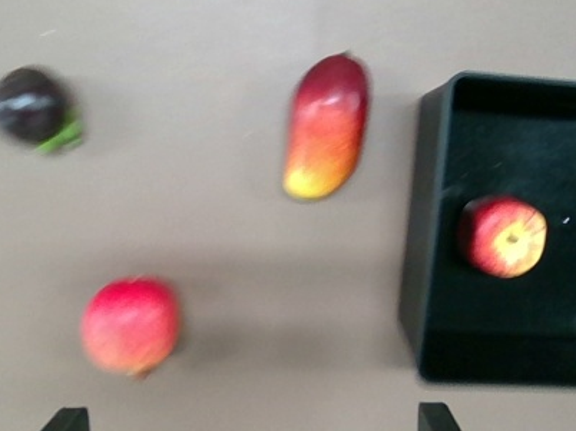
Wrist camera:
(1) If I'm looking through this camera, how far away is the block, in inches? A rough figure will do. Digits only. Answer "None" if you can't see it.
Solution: None
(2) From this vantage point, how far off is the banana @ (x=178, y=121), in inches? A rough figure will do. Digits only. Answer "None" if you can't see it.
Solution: None
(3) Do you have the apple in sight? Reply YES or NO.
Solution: YES
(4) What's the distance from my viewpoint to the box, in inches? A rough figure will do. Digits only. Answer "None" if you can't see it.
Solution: 17
